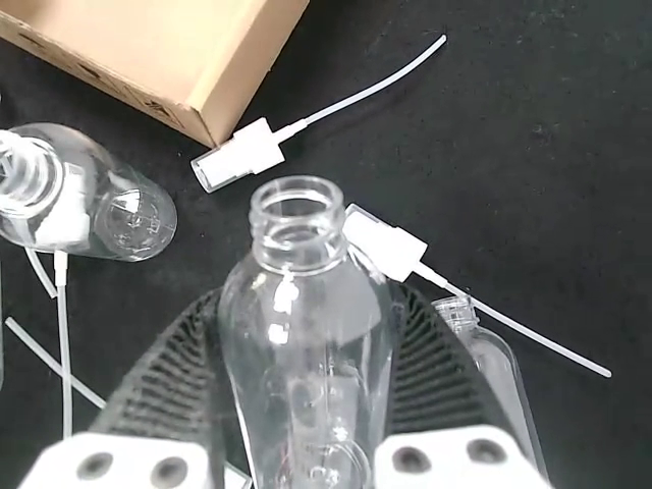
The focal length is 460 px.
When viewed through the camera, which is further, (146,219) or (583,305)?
(583,305)

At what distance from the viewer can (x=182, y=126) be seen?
0.711 feet

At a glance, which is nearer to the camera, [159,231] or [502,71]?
[159,231]

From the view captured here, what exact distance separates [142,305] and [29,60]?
0.464 feet

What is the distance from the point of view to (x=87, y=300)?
0.223 meters

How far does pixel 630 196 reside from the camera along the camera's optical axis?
0.235 meters

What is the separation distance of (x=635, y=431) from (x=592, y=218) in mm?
104

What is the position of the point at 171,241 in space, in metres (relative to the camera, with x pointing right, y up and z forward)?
(-0.073, -0.002, 0.228)

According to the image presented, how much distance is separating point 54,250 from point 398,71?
17.9 cm

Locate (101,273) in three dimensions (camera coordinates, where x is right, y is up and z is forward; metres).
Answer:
(-0.106, -0.017, 0.225)

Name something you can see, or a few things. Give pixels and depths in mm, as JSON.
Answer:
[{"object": "bottle", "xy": [305, 357], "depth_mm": 107}]

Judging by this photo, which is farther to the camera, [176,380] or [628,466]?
[628,466]

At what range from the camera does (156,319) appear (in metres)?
0.222

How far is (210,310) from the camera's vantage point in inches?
4.70

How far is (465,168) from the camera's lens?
23.5 cm

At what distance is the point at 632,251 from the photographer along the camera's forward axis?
231mm

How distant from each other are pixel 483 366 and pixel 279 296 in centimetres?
12.4

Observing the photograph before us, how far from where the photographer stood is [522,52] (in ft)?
0.802
